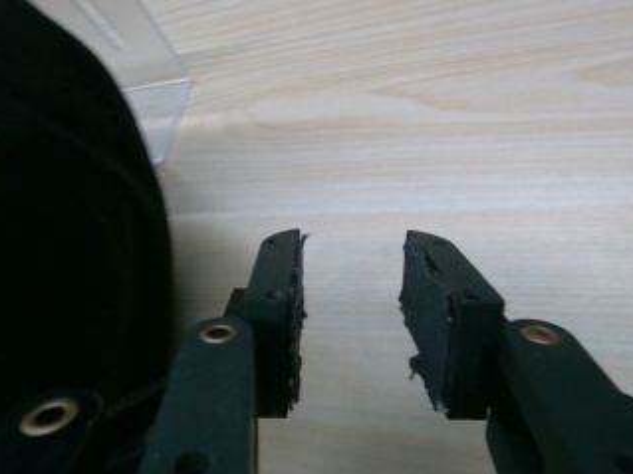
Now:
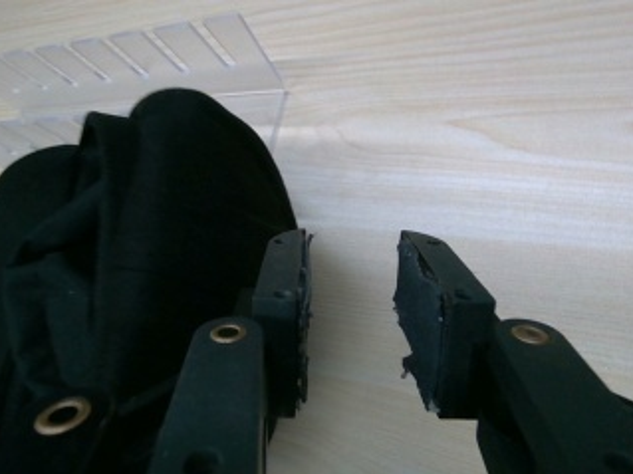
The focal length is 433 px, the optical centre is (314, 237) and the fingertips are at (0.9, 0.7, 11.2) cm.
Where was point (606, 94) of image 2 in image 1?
[544, 45]
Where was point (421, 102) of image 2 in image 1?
[341, 74]
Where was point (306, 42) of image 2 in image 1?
[217, 33]
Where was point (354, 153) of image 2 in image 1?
[265, 135]
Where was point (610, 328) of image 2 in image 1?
[596, 303]
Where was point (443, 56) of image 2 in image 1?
[363, 29]
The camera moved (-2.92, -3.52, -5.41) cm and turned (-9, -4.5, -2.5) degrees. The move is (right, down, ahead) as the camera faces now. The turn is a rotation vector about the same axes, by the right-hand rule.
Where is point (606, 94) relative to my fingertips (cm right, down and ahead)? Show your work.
Same point in image 1: (544, 45)
Lens distortion: small
Without the rotation = (544, 45) rotated by (9, 4.5, 2.5) degrees = (624, -43)
Disparity in y = -43 - 94 = -137 px
Pixels from centre = -43 - 237 = -280 px
Depth = (focal length * move down - pixels from centre * move ahead) / disparity = (433 * (-3.52) - (-280) * (-5.41)) / (-137) = (-1524.16 - 1514.8) / (-137) = -3038.96 / (-137) = 22.2 cm
Right of the camera = (x - centre x) * depth / focal length = (606 - 314) * 22.2 / 433 = 15.0 cm
Down from the camera = (y - centre y) * depth / focal length = (94 - 237) * 22.2 / 433 = -7.3 cm
Offset = (right, down, depth) - fingertips = (15.0, -7.3, 22.2) - (0.9, 0.7, 11.2) = (14.1, -8.0, 11.0) cm
Is that point where the fingertips would close? no
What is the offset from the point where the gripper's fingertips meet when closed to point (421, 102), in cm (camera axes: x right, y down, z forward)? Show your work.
Same point in image 1: (341, 74)
Lens distortion: small
Without the rotation = (341, 74) rotated by (9, 4.5, 2.5) degrees = (388, -9)
Disparity in y = -9 - 102 = -111 px
Pixels from centre = -9 - 237 = -246 px
Depth = (focal length * move down - pixels from centre * move ahead) / disparity = (433 * (-3.52) - (-246) * (-5.41)) / (-111) = (-1524.16 - 1330.86) / (-111) = -2855.02 / (-111) = 25.7 cm
Right of the camera = (x - centre x) * depth / focal length = (421 - 314) * 25.7 / 433 = 6.4 cm
Down from the camera = (y - centre y) * depth / focal length = (102 - 237) * 25.7 / 433 = -8.0 cm
Offset = (right, down, depth) - fingertips = (6.4, -8.0, 25.7) - (0.9, 0.7, 11.2) = (5.5, -8.7, 14.5) cm
Is that point where the fingertips would close? no
